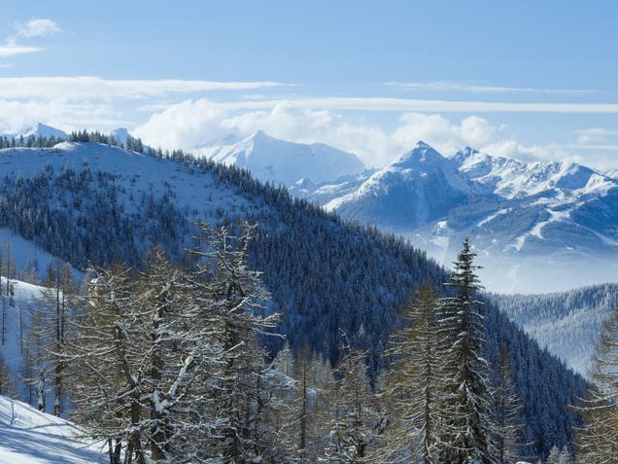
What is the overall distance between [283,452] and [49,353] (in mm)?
11878

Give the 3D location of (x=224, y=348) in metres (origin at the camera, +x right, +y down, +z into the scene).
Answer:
(-3.15, 4.44, 27.93)

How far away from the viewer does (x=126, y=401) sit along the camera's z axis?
24.4 meters

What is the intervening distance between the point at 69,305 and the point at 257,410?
23.9 metres

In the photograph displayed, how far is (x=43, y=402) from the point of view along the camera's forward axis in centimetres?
6267

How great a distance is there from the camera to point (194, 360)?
24468 millimetres

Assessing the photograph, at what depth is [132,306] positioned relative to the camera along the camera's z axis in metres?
25.8

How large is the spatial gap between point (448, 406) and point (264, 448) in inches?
377

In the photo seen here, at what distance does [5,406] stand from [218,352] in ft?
94.2

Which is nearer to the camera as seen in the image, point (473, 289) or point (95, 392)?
point (95, 392)

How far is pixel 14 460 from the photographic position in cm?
2766

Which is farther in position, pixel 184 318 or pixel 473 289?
pixel 473 289

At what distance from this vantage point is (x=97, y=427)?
81.6ft

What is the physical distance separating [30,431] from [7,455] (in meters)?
11.4

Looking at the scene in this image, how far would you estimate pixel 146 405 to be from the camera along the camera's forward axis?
23.8 m

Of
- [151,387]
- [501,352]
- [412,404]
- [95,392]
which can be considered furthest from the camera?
[501,352]

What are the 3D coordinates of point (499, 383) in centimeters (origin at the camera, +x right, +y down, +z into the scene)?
(1244, 991, 4742)

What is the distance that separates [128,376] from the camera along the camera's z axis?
2411cm

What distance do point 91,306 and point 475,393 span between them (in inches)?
707

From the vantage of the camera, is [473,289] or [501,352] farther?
[501,352]

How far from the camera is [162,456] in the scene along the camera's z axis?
2332 centimetres

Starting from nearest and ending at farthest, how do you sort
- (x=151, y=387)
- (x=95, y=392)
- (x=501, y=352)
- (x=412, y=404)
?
(x=151, y=387) → (x=95, y=392) → (x=412, y=404) → (x=501, y=352)

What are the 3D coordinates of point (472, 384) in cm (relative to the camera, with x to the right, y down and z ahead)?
(781, 730, 3475)
